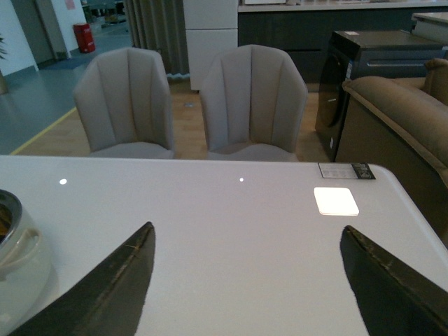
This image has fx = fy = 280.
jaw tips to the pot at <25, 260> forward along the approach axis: 184 mm
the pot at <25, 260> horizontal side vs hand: Left
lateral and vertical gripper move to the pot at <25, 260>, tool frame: 276 mm left, 220 mm down
